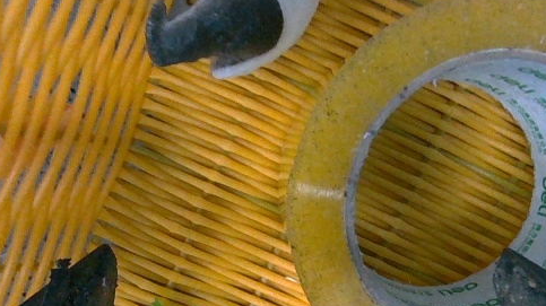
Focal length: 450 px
Sharing only one half of the picture, right or left, which half would mostly leave out the basket seen at (83, 146)? Answer: Right
On which side of the tape seen at (539, 50), right or left as the camera sees it, should a brace go so it doesn't tip when the gripper pushes it sideways? Answer: Right
